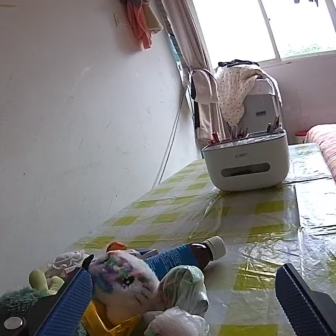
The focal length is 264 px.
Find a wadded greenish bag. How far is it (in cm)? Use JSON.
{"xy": [183, 286], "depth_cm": 23.3}
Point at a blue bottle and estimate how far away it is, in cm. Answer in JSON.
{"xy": [183, 254], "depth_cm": 32.6}
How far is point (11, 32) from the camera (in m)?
0.592
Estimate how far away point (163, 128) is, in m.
1.451
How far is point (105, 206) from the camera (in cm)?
97.7
